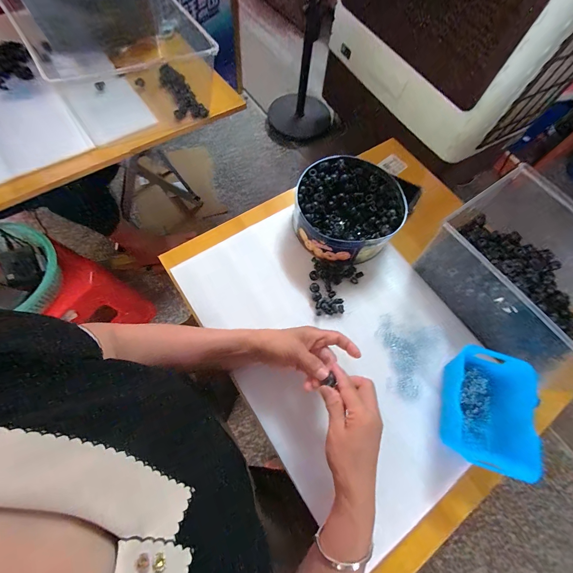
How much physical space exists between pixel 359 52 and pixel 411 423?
4.104 feet

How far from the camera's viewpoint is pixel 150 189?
44.05 inches

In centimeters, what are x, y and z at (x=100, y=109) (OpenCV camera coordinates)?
(-49.9, -47.6, 75.5)

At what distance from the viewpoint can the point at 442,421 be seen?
0.419 metres

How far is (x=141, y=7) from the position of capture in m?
0.782

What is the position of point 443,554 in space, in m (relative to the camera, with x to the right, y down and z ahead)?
(0.431, 0.736, 0.773)

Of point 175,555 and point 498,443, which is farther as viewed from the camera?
point 498,443

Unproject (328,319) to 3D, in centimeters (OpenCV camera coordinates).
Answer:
(7.1, 5.6, 47.8)

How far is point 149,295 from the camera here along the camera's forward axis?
971 mm

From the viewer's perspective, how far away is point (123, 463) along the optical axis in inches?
8.08

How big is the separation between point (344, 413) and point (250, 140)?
1.425m

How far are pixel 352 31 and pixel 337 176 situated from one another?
0.908 meters

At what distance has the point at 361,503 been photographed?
0.939 ft

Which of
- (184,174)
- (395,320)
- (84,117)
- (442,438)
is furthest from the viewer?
(184,174)

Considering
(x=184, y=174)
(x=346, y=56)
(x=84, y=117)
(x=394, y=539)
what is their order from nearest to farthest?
(x=394, y=539)
(x=84, y=117)
(x=346, y=56)
(x=184, y=174)

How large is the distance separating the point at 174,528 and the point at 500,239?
615mm

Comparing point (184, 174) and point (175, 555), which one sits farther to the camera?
point (184, 174)

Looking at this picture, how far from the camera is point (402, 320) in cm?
48.5

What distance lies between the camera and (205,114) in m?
0.693

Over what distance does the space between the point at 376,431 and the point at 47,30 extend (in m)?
1.190

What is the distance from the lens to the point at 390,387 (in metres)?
0.441

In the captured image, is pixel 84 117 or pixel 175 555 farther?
pixel 84 117

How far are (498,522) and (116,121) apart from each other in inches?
63.21
